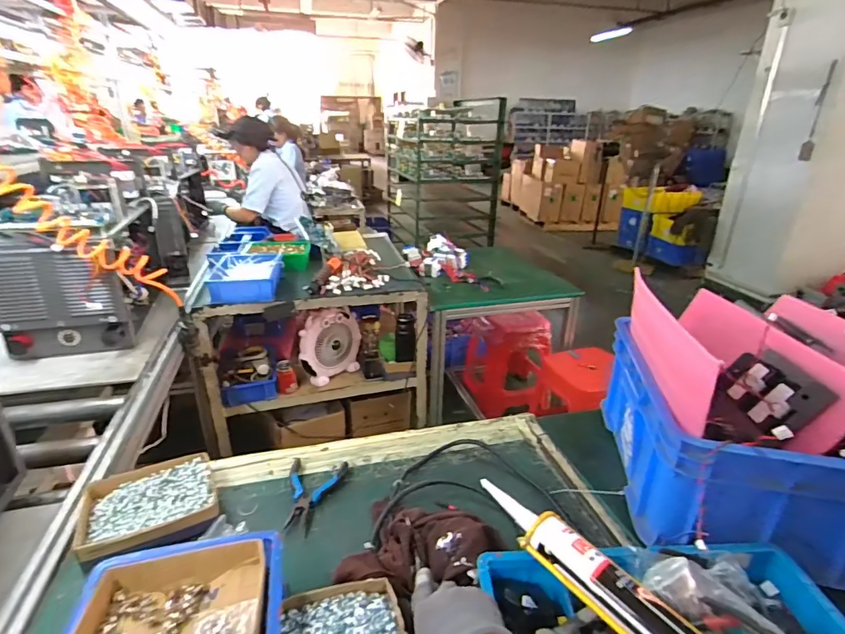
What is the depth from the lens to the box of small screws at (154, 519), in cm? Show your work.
Edges: (73, 537), (218, 492)
Real size across the view ≈ 22.9 cm
Size in pixels = √((218 − 73)² + (537 − 492)²) = 152 px
Focal length ≈ 470 px
Distance = focal length × real size / size in pixels = 470 × 22.9 / 152 = 70.8 cm
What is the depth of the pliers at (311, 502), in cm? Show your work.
Edges: (295, 459), (286, 531)
Real size across the view ≈ 11.5 cm
Size in pixels = √((295 − 286)² + (531 − 459)²) = 73 px
Distance = focal length × real size / size in pixels = 470 × 11.5 / 73 = 74.0 cm
